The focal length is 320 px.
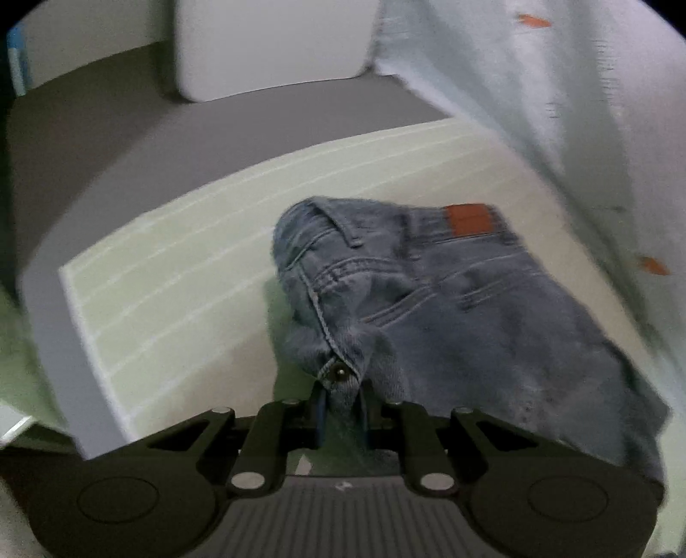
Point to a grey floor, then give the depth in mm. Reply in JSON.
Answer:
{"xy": [128, 129], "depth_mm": 305}

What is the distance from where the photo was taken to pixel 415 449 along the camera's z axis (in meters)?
0.073

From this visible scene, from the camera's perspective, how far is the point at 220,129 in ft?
1.115

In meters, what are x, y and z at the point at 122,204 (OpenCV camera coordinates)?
(-0.235, -0.112, 0.261)

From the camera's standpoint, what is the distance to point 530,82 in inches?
15.36

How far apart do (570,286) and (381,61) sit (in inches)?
23.70

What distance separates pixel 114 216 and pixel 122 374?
168mm

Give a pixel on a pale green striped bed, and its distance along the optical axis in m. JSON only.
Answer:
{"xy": [180, 275], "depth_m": 0.251}

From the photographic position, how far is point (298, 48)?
382 mm

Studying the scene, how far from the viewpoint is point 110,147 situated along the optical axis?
286mm

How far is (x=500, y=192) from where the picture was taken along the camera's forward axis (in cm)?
43.7

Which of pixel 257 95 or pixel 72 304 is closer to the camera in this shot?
pixel 72 304

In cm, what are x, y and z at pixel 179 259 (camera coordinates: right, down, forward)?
(-15.0, -4.6, 25.6)

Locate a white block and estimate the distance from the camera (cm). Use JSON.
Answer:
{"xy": [270, 47], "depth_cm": 35.2}

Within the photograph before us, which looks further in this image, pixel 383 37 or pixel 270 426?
pixel 383 37

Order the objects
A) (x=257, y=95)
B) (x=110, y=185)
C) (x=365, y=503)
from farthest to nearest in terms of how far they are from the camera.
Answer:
1. (x=257, y=95)
2. (x=110, y=185)
3. (x=365, y=503)

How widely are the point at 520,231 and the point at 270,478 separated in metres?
0.468

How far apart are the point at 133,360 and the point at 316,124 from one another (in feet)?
1.219

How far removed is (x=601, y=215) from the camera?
0.435m

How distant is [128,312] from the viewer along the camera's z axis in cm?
22.4
